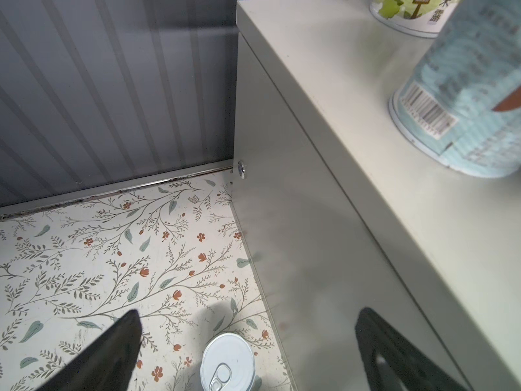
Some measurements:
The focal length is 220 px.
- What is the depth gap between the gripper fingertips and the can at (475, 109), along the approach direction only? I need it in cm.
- That'd be 3.5 centimeters.
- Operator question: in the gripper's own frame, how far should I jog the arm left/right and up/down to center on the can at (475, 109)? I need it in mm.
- To line the gripper up with the can at (475, 109) in its own frame, it should move 96 millimeters to the right and 77 millimeters up.
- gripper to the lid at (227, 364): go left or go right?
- Left.
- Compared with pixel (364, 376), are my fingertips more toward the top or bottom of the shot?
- The fingertips are closer to the top edge than pixel (364, 376).
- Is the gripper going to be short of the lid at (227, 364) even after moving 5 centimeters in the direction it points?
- yes
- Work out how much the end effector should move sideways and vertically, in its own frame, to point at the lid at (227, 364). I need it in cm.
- Go 2.7 centimeters to the left and 23.9 centimeters down.
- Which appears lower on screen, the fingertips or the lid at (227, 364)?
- The lid at (227, 364) is lower in the 2D image.
